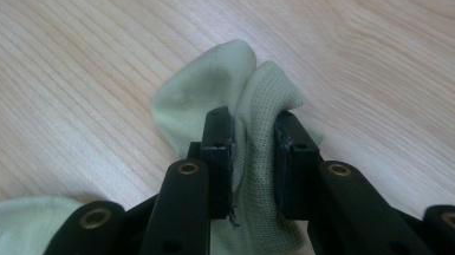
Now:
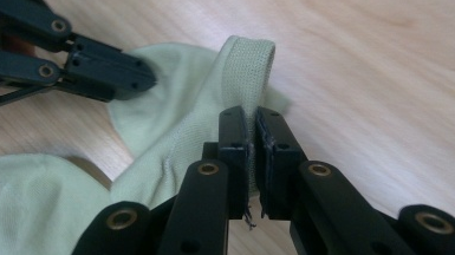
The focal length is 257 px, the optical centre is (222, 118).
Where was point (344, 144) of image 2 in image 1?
[417, 171]
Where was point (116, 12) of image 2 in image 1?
[129, 16]
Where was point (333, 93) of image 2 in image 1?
[398, 109]
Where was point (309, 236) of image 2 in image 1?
on the gripper
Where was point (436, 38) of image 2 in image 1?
out of view
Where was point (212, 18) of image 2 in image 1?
[245, 20]
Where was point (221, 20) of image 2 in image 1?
[256, 23]
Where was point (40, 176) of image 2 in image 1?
[46, 220]
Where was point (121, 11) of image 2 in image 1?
[135, 14]
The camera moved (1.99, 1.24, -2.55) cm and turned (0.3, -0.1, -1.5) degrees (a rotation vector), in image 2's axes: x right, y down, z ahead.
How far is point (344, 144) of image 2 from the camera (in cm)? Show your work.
Match in image 1: (417, 171)
Lens distortion: small
Without the rotation = (417, 171) rotated by (-0.3, 0.1, 1.5) degrees = (416, 178)
Shift in x = 416 - 344 = 72 px
Pixels from centre = 416 - 222 = 194 px
Depth = (focal length * move right - pixels from centre * move ahead) / shift = (257 * 1.99 - 194 * (-2.55)) / 72 = (511.43 - (-494.7)) / 72 = 1006.13 / 72 = 14.0 cm
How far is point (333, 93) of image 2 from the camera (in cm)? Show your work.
Match in image 1: (398, 109)
Lens distortion: small
Without the rotation = (398, 109) rotated by (-0.3, 0.1, 1.5) degrees = (399, 115)
Shift in x = 399 - 333 = 66 px
Pixels from centre = 399 - 222 = 177 px
Depth = (focal length * move right - pixels from centre * move ahead) / shift = (257 * 1.99 - 177 * (-2.55)) / 66 = (511.43 - (-451.35)) / 66 = 962.78 / 66 = 14.6 cm
